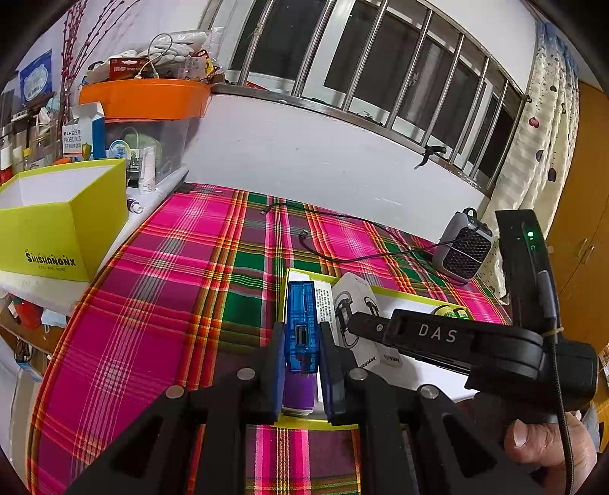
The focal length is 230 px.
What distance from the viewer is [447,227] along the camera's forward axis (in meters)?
0.40

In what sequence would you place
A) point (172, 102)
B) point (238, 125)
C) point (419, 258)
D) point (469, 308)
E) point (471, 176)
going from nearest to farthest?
1. point (172, 102)
2. point (469, 308)
3. point (419, 258)
4. point (238, 125)
5. point (471, 176)

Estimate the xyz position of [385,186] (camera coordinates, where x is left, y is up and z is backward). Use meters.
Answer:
(-0.257, 0.246, -0.655)

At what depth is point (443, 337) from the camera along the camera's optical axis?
86 millimetres

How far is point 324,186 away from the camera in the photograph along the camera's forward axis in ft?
2.08

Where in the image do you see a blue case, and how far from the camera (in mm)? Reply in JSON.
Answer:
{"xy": [302, 324], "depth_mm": 118}

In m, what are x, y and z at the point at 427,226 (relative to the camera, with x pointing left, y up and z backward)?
(-0.460, 0.149, -0.761)

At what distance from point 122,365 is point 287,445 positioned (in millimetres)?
145

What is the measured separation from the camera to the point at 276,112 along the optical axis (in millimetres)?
495

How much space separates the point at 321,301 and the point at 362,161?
535 mm

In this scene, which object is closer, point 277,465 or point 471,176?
point 277,465

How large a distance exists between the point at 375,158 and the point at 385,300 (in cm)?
49.8

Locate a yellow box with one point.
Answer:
[57,229]

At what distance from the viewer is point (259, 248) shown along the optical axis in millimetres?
314

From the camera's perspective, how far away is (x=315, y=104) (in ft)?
1.62

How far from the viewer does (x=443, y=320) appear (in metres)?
0.09

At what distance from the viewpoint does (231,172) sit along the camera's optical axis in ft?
1.88

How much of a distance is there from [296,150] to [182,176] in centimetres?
30.0

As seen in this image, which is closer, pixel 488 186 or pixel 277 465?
pixel 277 465
